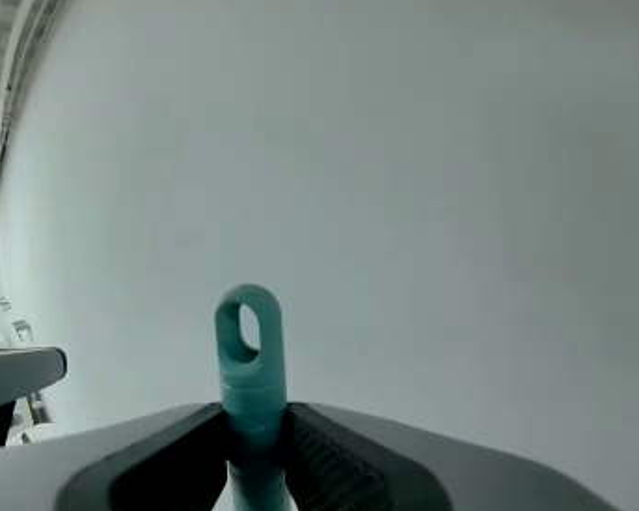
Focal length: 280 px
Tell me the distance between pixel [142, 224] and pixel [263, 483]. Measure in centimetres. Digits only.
46.9
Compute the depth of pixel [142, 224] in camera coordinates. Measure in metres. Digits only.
0.431
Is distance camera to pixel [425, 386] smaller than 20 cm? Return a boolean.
False
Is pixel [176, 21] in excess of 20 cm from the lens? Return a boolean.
True
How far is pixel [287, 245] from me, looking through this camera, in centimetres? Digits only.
30.8
